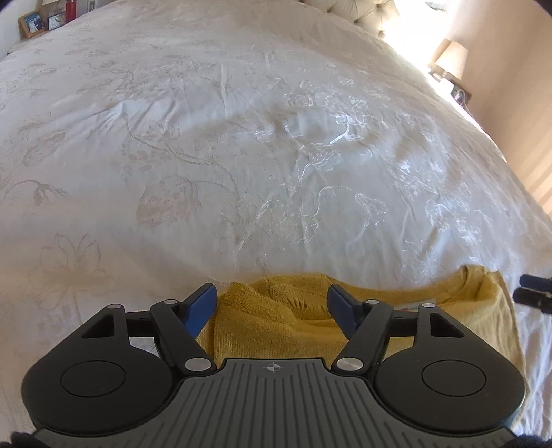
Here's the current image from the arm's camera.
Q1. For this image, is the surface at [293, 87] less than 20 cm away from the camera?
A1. No

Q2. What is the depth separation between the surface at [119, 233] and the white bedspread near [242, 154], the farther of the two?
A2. 8.2 cm

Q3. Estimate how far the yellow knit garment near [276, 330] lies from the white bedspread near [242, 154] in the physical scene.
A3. 17.5 cm

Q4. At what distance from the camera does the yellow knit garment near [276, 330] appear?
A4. 13.4 cm

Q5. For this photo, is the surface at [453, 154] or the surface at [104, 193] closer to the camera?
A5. The surface at [104, 193]

